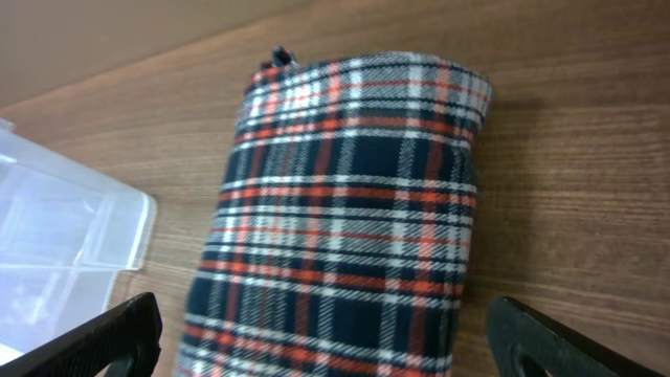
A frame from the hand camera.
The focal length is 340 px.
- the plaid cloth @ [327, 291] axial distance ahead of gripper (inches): 1.8
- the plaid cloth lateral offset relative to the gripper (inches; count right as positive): -0.1
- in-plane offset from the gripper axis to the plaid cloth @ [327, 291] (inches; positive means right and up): [-0.1, -1.3]
